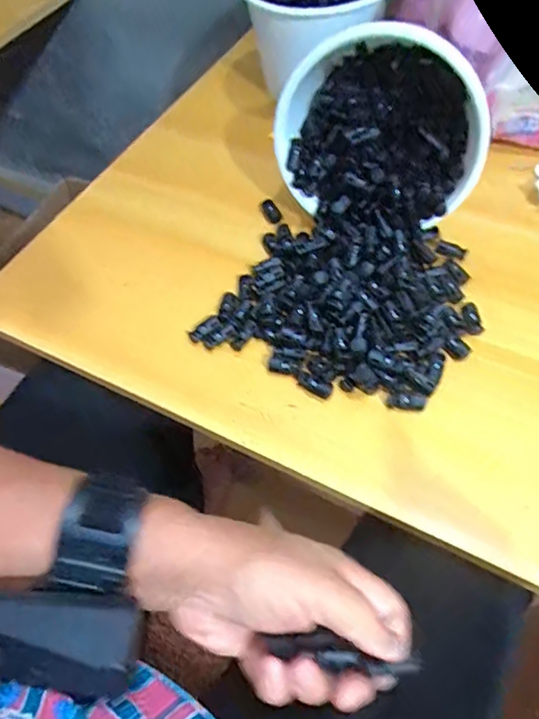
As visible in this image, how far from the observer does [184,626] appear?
0.258 m

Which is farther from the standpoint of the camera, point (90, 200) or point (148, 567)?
point (90, 200)

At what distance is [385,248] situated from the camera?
455 millimetres

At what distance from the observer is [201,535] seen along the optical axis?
246mm

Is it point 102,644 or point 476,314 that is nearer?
point 102,644

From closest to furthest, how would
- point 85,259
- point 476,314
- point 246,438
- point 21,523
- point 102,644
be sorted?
point 102,644 < point 21,523 < point 246,438 < point 476,314 < point 85,259

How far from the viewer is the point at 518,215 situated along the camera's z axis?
19.47 inches

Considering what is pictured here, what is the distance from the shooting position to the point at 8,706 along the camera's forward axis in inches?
8.45

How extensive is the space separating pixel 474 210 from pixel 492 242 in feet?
0.122

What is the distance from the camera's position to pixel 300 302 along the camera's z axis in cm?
42.9

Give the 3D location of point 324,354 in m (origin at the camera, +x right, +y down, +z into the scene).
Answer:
(0.043, -0.004, 0.408)

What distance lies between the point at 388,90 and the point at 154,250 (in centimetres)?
29.4

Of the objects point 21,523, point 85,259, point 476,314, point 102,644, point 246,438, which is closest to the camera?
point 102,644

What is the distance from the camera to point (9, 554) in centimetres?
23.5

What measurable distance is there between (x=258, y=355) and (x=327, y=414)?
7.5 centimetres

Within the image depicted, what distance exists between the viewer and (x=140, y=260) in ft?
1.925

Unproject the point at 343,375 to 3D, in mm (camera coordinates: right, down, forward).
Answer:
(57, 13, 400)

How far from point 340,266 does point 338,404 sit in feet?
0.409

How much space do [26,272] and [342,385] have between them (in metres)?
0.330

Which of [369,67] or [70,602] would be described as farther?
[369,67]

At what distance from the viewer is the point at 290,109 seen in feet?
1.438

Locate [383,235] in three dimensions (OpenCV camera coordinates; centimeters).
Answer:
(9.8, -10.7, 44.9)
